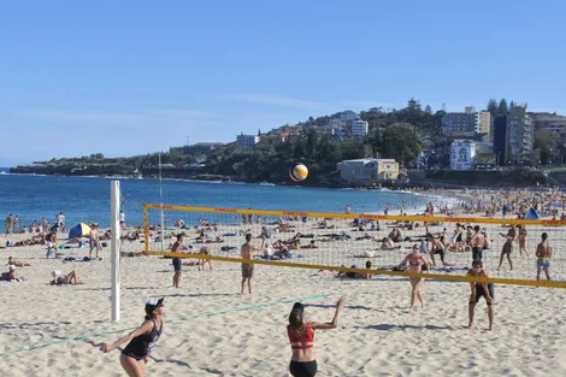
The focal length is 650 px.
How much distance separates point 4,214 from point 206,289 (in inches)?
1607

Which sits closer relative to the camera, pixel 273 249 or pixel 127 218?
pixel 273 249

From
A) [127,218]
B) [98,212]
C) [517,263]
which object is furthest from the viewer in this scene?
[98,212]

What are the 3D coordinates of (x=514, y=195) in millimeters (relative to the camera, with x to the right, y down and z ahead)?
(23722, 748, 65902)

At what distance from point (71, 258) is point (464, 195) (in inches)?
2421

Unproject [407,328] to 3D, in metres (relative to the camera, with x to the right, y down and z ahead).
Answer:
(1.66, 1.87, 8.59)

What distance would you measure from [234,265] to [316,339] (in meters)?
8.58

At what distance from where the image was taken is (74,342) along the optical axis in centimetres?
756

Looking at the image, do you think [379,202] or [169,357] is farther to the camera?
[379,202]

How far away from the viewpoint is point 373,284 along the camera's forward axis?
12.6 m

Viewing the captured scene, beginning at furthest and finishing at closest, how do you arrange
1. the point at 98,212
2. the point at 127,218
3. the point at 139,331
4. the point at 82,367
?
the point at 98,212 → the point at 127,218 → the point at 82,367 → the point at 139,331

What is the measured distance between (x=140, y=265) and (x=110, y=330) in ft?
30.3

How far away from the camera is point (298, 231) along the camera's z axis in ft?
91.9

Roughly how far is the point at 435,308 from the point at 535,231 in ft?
48.5

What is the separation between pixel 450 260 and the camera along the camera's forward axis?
17.5 meters

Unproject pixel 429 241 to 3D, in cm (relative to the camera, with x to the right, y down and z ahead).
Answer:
(445, 161, 1958)

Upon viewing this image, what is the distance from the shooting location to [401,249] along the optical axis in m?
20.0

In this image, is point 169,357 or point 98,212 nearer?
point 169,357

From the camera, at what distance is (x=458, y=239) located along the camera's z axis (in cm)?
1988

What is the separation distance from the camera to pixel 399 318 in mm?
9146

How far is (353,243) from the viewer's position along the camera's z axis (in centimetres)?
2265

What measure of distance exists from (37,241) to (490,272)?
18273 millimetres

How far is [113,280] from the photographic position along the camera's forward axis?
342 inches
